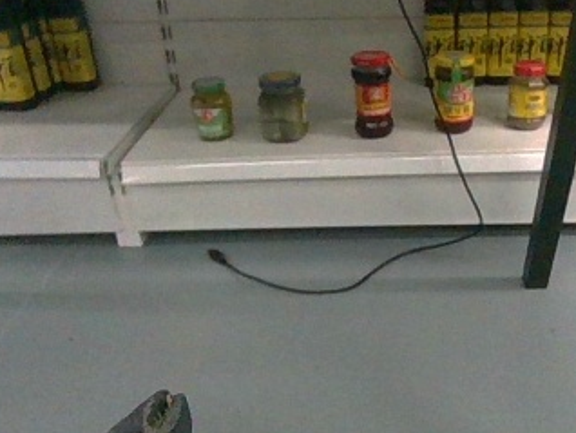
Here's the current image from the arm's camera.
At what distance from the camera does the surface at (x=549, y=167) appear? 94 cm
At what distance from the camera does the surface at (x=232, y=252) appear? 129 cm
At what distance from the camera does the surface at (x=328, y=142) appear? 126 cm
